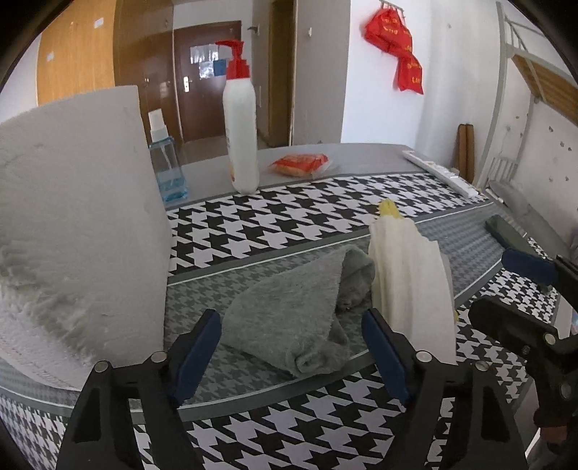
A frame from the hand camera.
What's the camera depth reading for pixel column 328, row 135? Report lengths in m. A rough figure will do. Answer: Roughly 1.34 m from the viewpoint.
Check if the crumpled grey towel near column 296, row 307 is closer to camera than pixel column 170, row 187. Answer: Yes.
i need the depth for pixel column 176, row 315
Report lengths in m. A rough figure will do. Answer: Looks like 0.15 m.
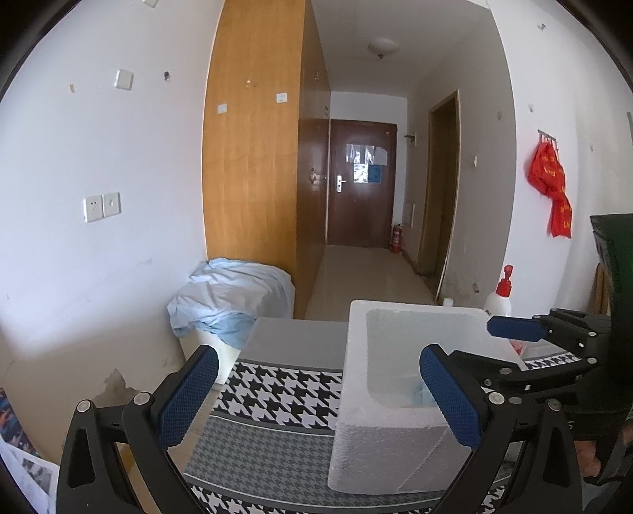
What's the camera depth reading for pixel column 370, row 162? Report lengths in m. A rough figure will do. Answer: Roughly 3.38 m from the viewpoint.
Check if the foam box near column 380, row 439 is closer to camera than pixel column 395, row 126. Answer: Yes.
i need the depth for pixel column 354, row 471
Report lengths in m. A rough figure will do. Answer: Looks like 0.16 m.
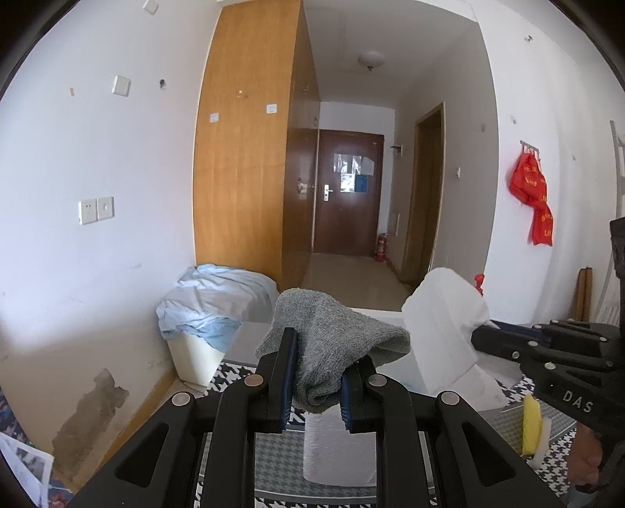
What's the camera depth reading for the white bin near column 193, row 359? Report lengths in m. A rough figure will do. Answer: Roughly 1.08 m from the viewpoint.
Check if pixel column 152, row 339 is closer to camera than the white cloth near column 449, row 324. Answer: No.
i need the depth for the grey cloth near column 332, row 344
Report lengths in m. A rough figure will do. Answer: Looks like 0.09 m.
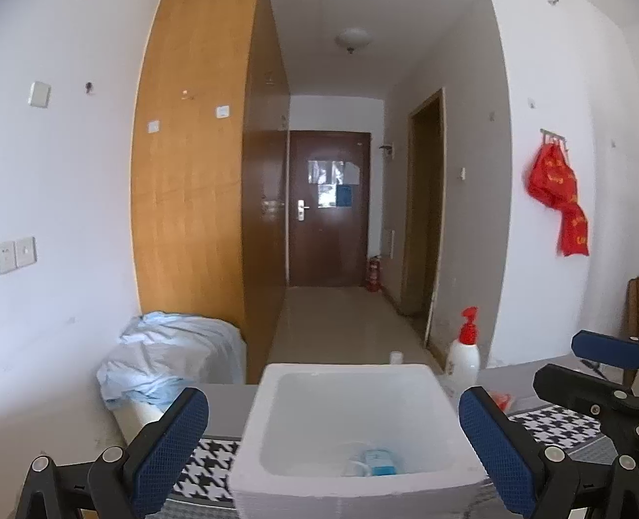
What's the camera depth reading for pixel column 405, row 404? Report lengths in m. A rough figure will do. Answer: Roughly 0.29 m from the viewpoint.
Check if pixel column 431, row 131 is closer to camera than the houndstooth table cloth near column 202, row 470. Answer: No.
i need the depth for pixel column 118, row 383
Report lengths in m. A rough figure will do. Answer: Looks like 0.90 m.
